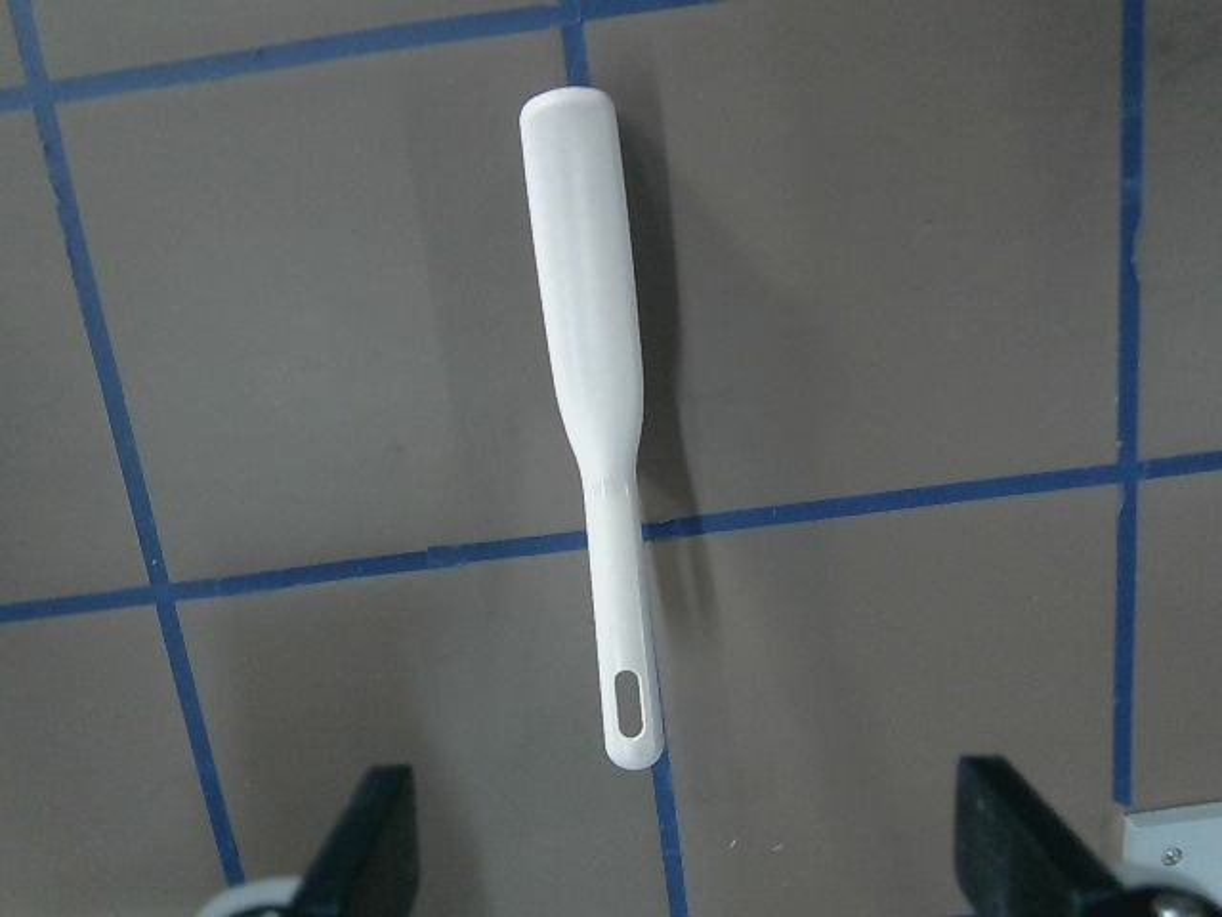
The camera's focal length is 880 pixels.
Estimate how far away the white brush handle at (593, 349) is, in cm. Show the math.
Physical span ~ 27.6 cm
Opposite edges: (564, 88), (640, 766)
Apparent span = sqrt((640 - 564)**2 + (766 - 88)**2) = 682 px
Distance = focal length * physical span / apparent span = 880 * 27.6 / 682 = 35.6 cm
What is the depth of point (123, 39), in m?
0.387
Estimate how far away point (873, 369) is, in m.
0.421
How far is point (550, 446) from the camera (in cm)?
42.9
